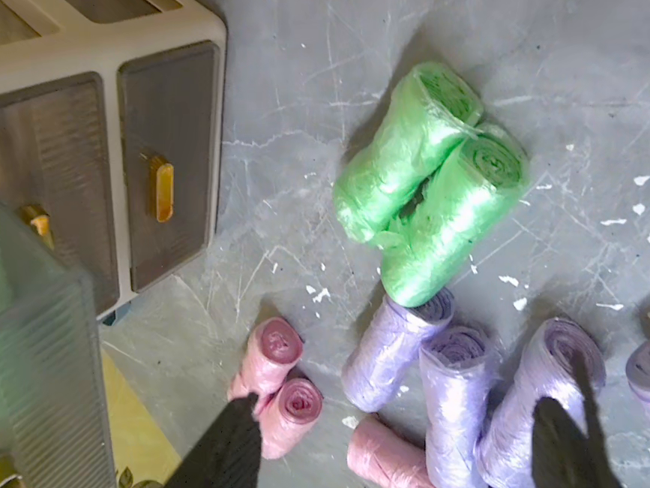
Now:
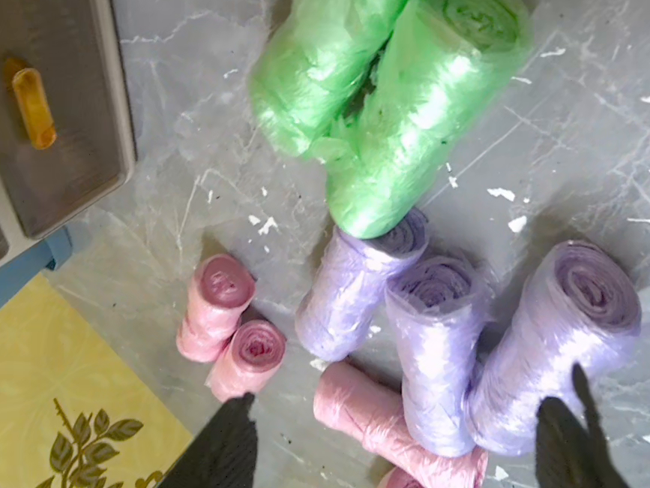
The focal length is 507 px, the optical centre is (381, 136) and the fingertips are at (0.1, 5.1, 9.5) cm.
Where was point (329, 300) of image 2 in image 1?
[374, 356]
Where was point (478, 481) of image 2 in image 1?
out of view
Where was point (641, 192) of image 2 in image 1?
[604, 285]
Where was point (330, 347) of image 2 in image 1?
[370, 397]
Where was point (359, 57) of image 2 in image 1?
[415, 180]
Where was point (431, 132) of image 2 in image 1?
[462, 234]
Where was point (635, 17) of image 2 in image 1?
[594, 171]
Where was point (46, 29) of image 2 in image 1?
[181, 135]
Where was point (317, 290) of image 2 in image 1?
[363, 349]
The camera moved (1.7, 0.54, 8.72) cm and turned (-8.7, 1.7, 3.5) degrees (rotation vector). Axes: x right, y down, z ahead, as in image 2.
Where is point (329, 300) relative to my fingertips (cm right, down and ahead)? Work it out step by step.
In image 1: (374, 356)
Lens distortion: small
With the camera's turn undone = (374, 356) rotated by (8.7, -1.7, -3.5) degrees = (370, 270)
Parallax in x = 370 − 329 = 41 px
Pixels from centre = 370 − 381 = -11 px
Depth = (focal length × move right − pixels from centre × move ahead) ÷ parallax = (507 × 1.7 − (-11) × 8.72) ÷ 41 = (861.9 − (-95.92)) ÷ 41 = 957.82 ÷ 41 = 23.4 cm
Right of the camera ≈ -2.4 cm
Down from the camera ≈ 7.1 cm
Offset = (right, down, depth) − fingertips = (-2.4, 7.1, 23.4) − (0.1, 5.1, 9.5) = (-2.5, 2.0, 13.9) cm
Is that point where the fingertips would close? no
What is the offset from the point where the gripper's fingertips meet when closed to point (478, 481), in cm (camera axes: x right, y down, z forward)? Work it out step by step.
In image 1: out of view, so can't triangulate
Estimated depth ≈ 27.6 cm
Right of the camera ≈ 5.3 cm
Down from the camera ≈ 17.6 cm
Offset = (right, down, depth) − fingertips = (5.3, 17.6, 27.6) − (0.1, 5.1, 9.5) = (5.2, 12.5, 18.1) cm
Is that point where the fingertips would close? no
